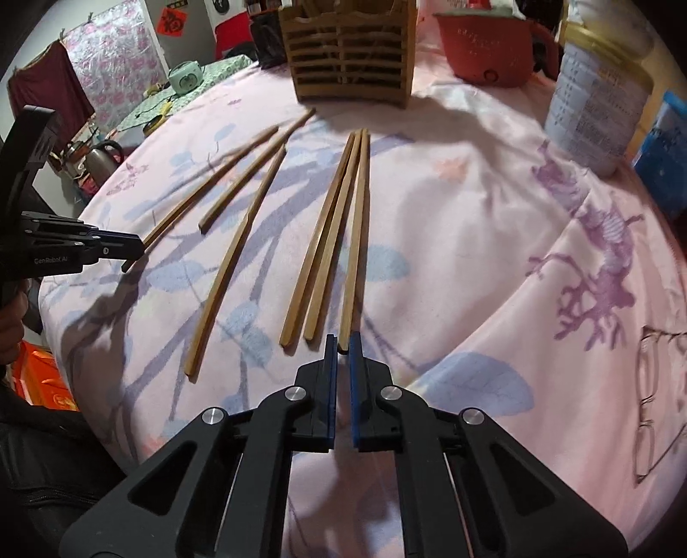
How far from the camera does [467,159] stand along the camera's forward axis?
0.200 meters

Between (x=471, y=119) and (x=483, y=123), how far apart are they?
0.62 inches

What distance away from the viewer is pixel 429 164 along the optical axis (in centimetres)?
20.0

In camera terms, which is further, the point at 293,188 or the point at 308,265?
the point at 293,188

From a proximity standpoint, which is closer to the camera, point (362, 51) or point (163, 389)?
point (163, 389)

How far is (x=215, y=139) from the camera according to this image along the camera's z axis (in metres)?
0.261

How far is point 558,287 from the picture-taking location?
0.135 metres

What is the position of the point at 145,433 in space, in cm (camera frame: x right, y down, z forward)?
(-12.4, 9.9, 10.6)

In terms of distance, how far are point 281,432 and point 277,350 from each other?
0.246 ft

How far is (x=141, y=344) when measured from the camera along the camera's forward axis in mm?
139

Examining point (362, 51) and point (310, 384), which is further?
point (362, 51)

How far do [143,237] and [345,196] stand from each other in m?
0.188

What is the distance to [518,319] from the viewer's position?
0.422ft

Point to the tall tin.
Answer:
(601, 99)

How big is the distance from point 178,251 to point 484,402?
0.227 metres

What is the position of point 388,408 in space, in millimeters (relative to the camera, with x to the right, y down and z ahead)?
(14, 42, 75)

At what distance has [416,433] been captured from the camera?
2.40 inches

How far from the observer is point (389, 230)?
16.8 centimetres
